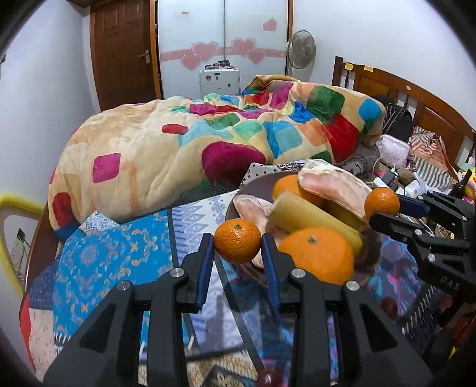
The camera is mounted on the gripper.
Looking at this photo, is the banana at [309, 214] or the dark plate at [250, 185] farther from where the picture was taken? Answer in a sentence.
For the banana at [309, 214] versus the dark plate at [250, 185], the deeper object is the dark plate.
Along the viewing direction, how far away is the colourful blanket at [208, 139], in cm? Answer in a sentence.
Seen from the camera, the colourful blanket at [208, 139] lies at a depth of 39.7 cm.
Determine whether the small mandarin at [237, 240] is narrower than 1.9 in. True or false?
true
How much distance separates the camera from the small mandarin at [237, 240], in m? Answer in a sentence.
The camera sees the small mandarin at [237, 240] at a depth of 0.112 m.
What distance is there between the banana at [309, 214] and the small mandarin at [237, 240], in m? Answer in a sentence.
The estimated distance from the small mandarin at [237, 240] to the banana at [309, 214] is 0.078 m.
